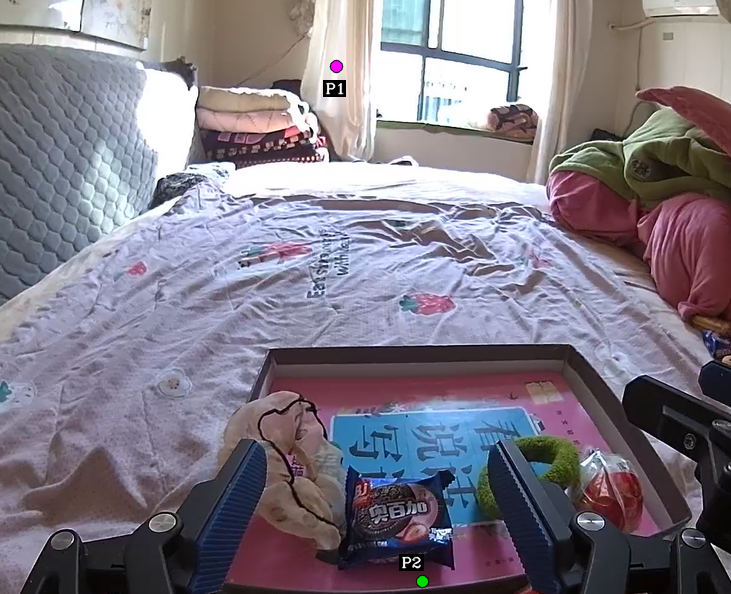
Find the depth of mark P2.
16.7 centimetres.
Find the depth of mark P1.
222.6 centimetres.
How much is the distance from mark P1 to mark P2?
269.5 centimetres.
